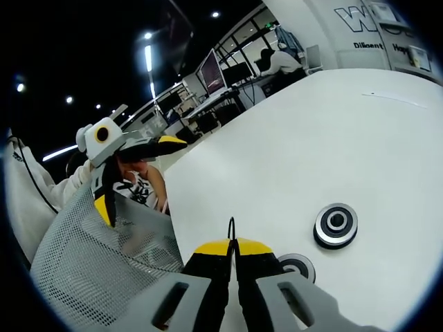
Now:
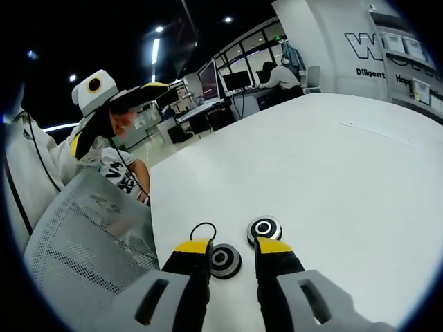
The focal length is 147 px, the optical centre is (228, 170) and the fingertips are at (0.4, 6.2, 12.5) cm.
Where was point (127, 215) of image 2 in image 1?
[143, 229]
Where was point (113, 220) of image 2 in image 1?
[127, 238]
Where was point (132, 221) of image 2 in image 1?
[150, 236]
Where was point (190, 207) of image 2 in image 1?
[211, 207]
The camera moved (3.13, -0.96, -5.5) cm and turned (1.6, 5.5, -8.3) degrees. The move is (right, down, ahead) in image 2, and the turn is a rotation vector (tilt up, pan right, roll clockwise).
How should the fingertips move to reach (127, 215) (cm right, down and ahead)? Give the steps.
Match in image 1: (143, 229)
Lens distortion: too large to triangulate
Depth ≈ 24.3 cm
Right of the camera ≈ -21.1 cm
Down from the camera ≈ 9.5 cm
Offset = (right, down, depth) − fingertips = (-21.1, 9.5, 24.3) − (0.4, 6.2, 12.5) = (-21.5, 3.3, 11.8) cm
Would closing now pinch that exact spot? no
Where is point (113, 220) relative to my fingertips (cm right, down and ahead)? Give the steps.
Match in image 1: (127, 238)
Lens distortion: too large to triangulate
Depth ≈ 20.1 cm
Right of the camera ≈ -21.4 cm
Down from the camera ≈ 9.5 cm
Offset = (right, down, depth) − fingertips = (-21.4, 9.5, 20.1) − (0.4, 6.2, 12.5) = (-21.8, 3.3, 7.6) cm
Would closing now pinch that exact spot? no
